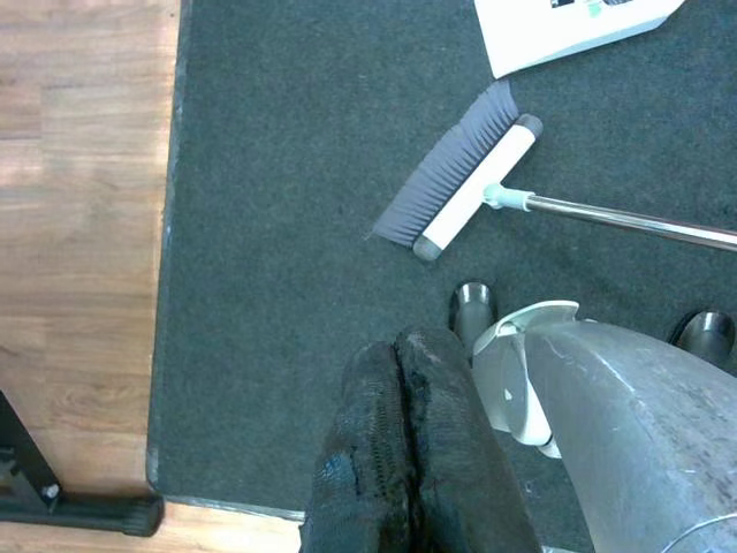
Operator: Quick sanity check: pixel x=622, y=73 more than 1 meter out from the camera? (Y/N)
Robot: N
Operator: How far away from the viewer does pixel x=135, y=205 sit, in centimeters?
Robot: 74.7 centimeters
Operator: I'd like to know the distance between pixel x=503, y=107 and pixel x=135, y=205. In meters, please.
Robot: 0.588 meters
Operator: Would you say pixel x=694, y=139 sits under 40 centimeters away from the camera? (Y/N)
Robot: N
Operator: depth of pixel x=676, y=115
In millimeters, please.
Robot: 624 millimeters
